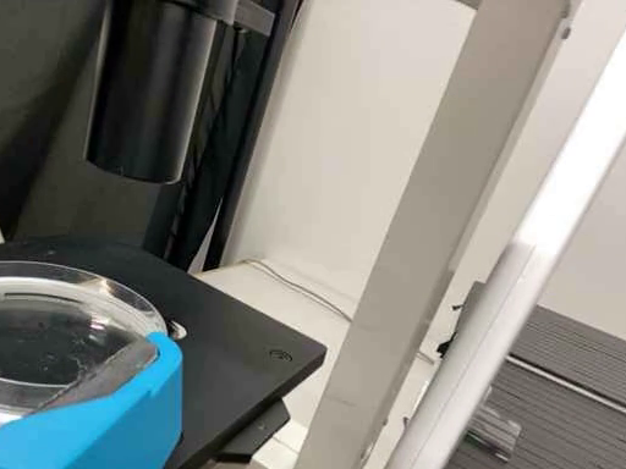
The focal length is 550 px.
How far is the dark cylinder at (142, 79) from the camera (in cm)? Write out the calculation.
Actual size ~ 4.2 cm
Opposite edges: (97, 70), (199, 92)
Size in the image = sqrt((199 - 97)**2 + (92 - 70)**2) = 104 px
Distance = focal length * actual size / size in the image = 550 * 4.2 / 104 = 22.2 cm
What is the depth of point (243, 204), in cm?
109.8
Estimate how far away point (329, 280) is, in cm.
103.8
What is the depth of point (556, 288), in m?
0.85
